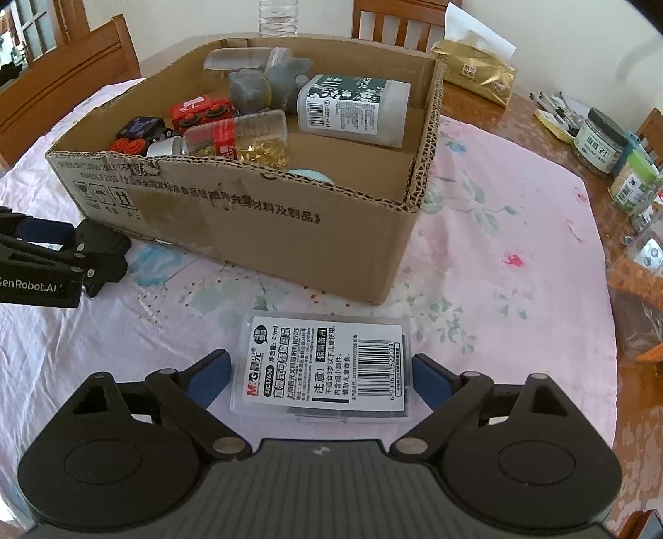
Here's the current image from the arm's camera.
Prompt: If a printed copy of the photo were rotated by 180 degrees once, where would the gold tissue pack be, right or left?
Response: left

Prompt: If I flick the gold tissue pack sideways toward whichever left-or-right border of the image is closest, does it go left or right?
Response: right

